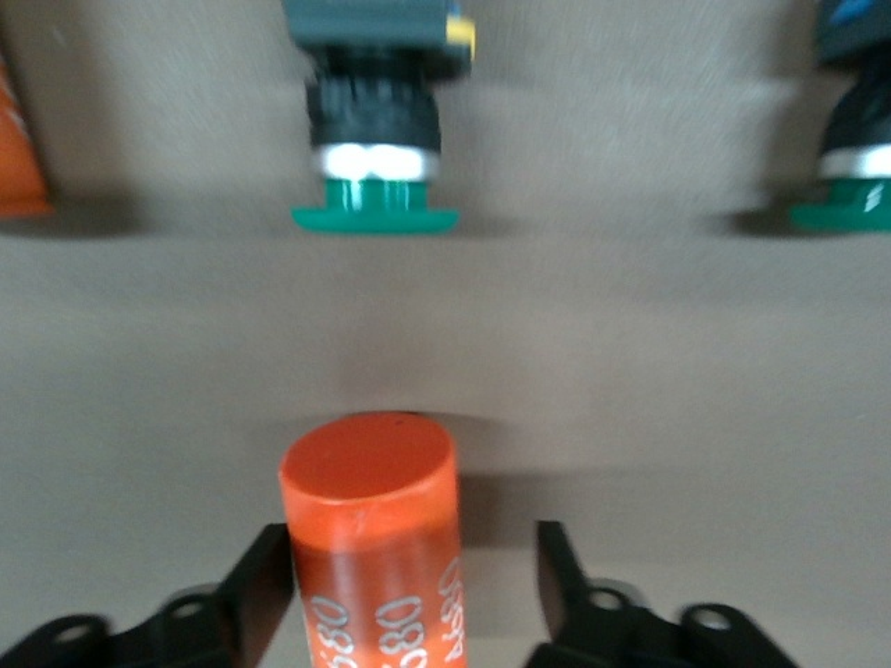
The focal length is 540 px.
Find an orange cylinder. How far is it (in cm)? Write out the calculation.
Pixel: (369, 480)
Opposite edges: (292, 547), (458, 538)
Size in the image = √((458 − 292)² + (547 − 538)²) = 166 px
Actual size ≈ 4.2 cm
Depth = focal length × actual size ÷ size in the image = 540 × 4.2 ÷ 166 = 13.7 cm
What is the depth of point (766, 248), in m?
0.143
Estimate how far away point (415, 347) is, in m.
0.155
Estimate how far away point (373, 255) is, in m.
0.147
